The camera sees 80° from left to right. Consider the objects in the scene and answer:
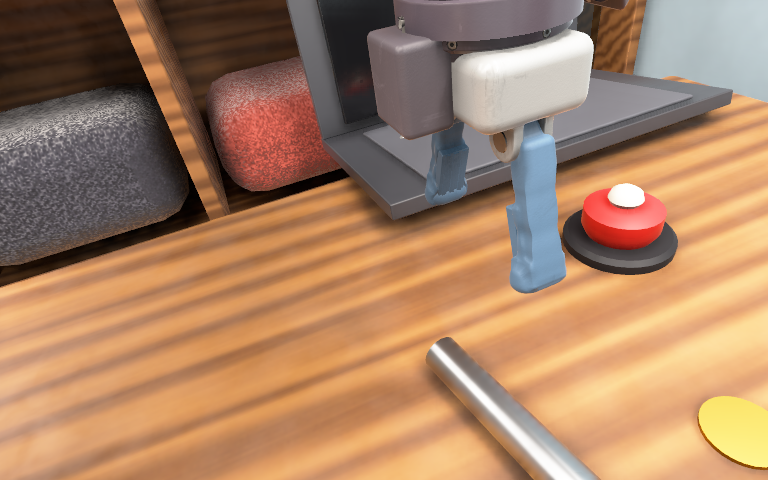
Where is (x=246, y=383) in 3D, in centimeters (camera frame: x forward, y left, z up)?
(34.4, 10.3, -10.7)

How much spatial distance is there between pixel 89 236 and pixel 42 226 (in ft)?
0.201

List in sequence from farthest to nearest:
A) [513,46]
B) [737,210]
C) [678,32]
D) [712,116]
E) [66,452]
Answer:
[678,32]
[712,116]
[737,210]
[66,452]
[513,46]

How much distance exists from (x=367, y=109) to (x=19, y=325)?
471mm

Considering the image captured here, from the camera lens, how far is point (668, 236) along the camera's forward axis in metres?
0.392

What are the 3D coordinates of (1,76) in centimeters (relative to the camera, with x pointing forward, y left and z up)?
(83.7, 69.4, 29.7)

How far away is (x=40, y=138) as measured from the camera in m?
0.653

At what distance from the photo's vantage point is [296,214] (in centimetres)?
52.2

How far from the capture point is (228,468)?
0.293 m

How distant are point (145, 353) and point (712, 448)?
1.326 feet

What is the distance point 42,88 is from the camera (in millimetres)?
869

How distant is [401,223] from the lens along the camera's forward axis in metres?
0.481

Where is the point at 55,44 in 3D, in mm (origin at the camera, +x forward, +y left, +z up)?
(842, 599, 357)

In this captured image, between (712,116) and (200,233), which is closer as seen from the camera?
(200,233)

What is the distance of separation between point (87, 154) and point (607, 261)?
26.88 inches

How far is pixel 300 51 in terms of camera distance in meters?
0.603

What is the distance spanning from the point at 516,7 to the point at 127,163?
2.228 feet

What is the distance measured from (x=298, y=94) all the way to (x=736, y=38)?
0.670 m

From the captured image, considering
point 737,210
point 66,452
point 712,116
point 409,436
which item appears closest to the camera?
point 409,436

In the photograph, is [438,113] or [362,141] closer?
[438,113]

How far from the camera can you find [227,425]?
31.8 centimetres

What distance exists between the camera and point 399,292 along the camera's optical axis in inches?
15.73

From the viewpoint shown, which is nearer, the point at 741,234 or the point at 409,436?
the point at 409,436
